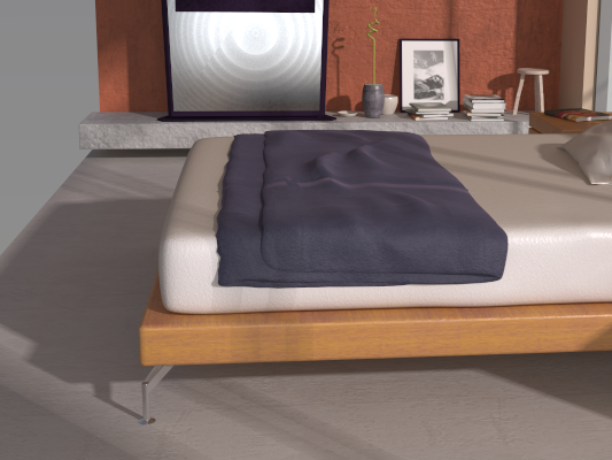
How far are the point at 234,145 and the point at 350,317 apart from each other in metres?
1.54

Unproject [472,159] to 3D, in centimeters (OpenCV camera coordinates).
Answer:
(70, -30, 425)

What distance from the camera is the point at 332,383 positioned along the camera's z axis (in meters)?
3.43

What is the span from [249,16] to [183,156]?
1112mm

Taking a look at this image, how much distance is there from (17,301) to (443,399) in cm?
191

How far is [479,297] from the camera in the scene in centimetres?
318

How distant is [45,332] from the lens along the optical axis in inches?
155

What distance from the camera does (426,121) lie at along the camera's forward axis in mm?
7219

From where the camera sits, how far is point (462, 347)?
3.16m

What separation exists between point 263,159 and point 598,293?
5.13 ft

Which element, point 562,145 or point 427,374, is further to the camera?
point 562,145

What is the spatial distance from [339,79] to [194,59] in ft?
3.82

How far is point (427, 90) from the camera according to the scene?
7622mm

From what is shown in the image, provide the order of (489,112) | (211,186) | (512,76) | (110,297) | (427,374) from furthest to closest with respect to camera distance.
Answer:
(512,76) > (489,112) > (110,297) > (211,186) > (427,374)

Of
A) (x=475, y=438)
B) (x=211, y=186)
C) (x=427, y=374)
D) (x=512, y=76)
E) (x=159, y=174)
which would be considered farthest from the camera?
(x=512, y=76)

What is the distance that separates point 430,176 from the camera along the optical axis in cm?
380

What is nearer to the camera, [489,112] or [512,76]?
[489,112]

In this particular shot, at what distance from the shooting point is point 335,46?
7.59 meters

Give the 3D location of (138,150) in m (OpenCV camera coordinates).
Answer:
(-1.23, -0.59, 7.62)

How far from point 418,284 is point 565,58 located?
16.1ft

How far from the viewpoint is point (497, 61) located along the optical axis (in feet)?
25.2

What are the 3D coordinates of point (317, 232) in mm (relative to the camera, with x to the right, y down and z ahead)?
(36, 8, 3094)

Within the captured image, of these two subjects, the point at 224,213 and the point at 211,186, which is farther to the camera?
the point at 211,186
